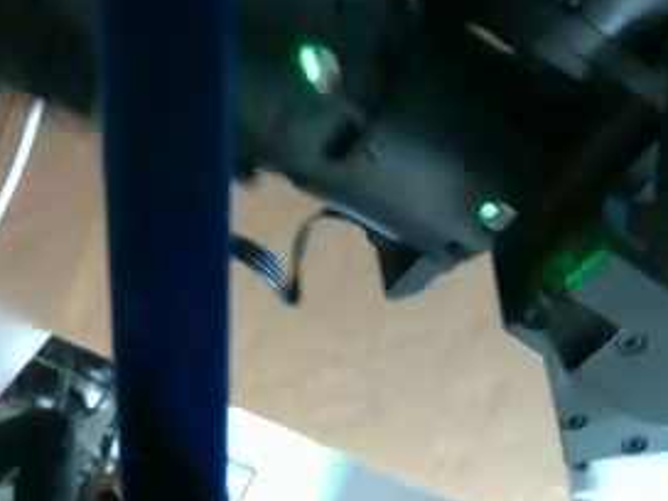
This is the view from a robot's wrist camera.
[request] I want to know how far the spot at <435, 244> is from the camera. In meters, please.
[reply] 0.222 m.
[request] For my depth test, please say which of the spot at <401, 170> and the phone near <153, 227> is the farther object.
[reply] The spot at <401, 170>.
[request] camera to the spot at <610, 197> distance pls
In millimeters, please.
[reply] 206 mm.
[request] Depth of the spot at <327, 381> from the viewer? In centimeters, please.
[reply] 95.3 cm.
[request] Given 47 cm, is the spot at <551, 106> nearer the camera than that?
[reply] Yep.
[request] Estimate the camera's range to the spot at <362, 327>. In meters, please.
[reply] 0.936 m.
